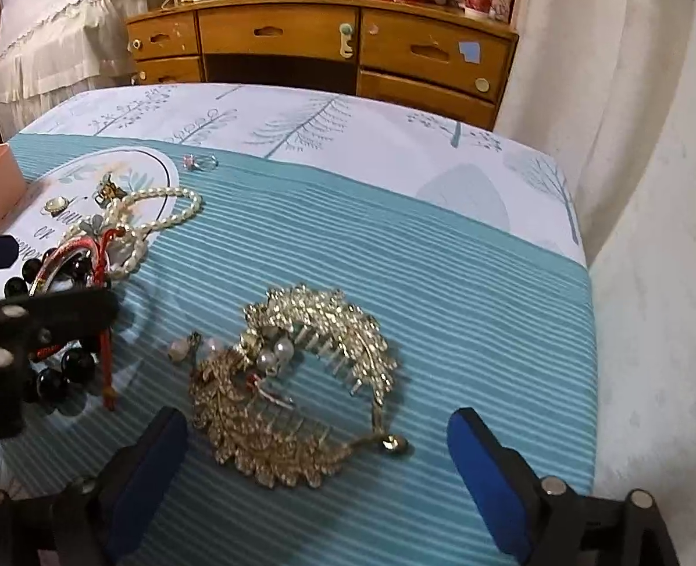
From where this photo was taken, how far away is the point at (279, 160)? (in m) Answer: 0.22 m
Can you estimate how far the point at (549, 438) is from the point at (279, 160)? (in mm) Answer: 218 mm
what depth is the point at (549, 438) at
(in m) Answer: 0.12 m
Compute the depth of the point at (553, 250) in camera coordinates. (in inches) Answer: 7 in
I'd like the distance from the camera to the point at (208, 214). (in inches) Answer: 7 in
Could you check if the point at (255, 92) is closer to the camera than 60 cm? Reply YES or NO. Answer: YES
